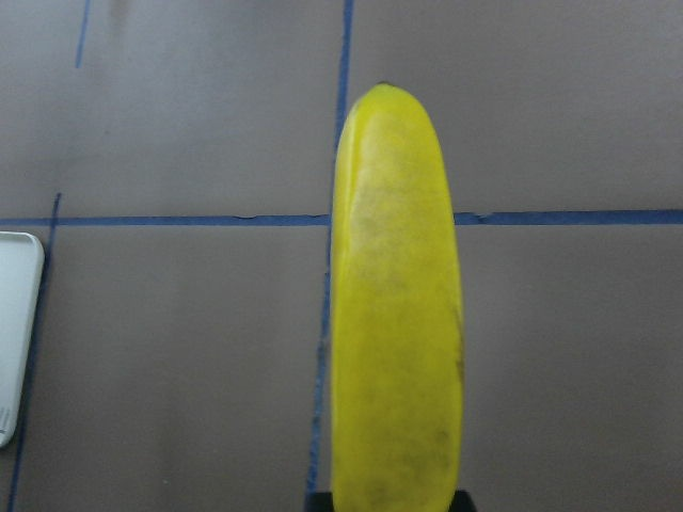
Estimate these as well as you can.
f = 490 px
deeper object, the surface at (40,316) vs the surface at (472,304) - The surface at (40,316).
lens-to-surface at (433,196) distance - 5.2in.
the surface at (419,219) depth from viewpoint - 5.0in.
